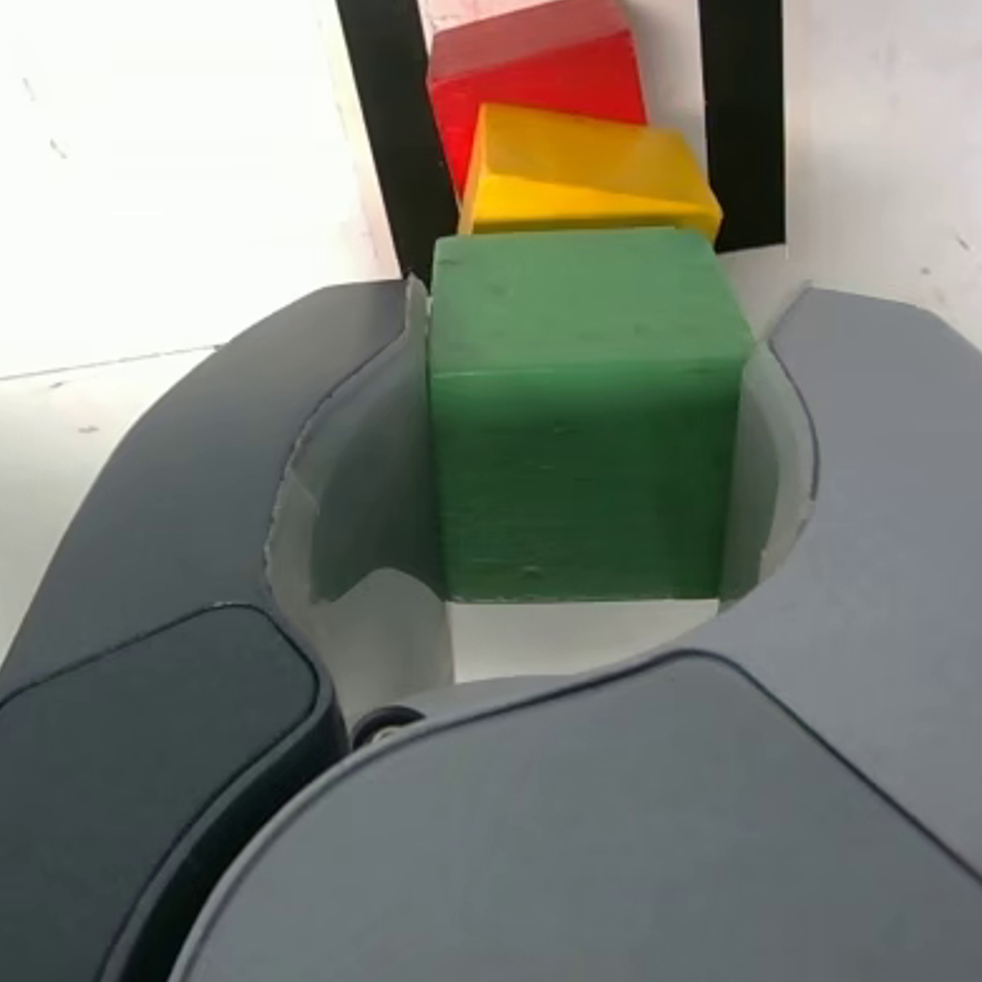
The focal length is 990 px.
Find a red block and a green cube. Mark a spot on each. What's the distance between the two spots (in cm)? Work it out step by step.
Red block: pixel (560, 54), depth ≈ 18.5 cm
Green cube: pixel (630, 492), depth ≈ 11.9 cm
Offset in the image plane ≈ 7.5 cm
Depth offset = 18.5 - 11.9 = 6.6 cm
Distance = √(offset in the image plane² + depth offset²) = √(7.5² + 6.6²) = 10.0 cm
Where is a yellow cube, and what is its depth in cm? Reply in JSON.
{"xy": [547, 167], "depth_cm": 16.3}
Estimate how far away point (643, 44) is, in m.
0.22
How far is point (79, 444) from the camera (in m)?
0.29
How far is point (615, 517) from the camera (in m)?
0.12
